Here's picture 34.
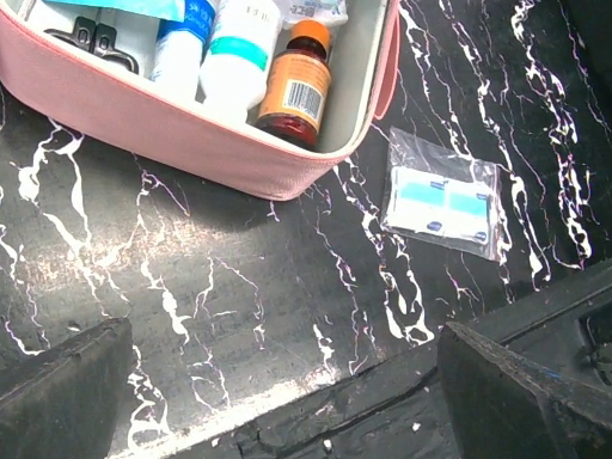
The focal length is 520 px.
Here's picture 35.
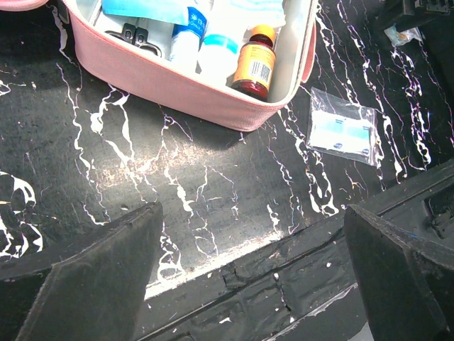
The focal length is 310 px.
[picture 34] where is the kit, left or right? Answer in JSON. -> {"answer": "left"}
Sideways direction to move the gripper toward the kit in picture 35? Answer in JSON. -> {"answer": "left"}
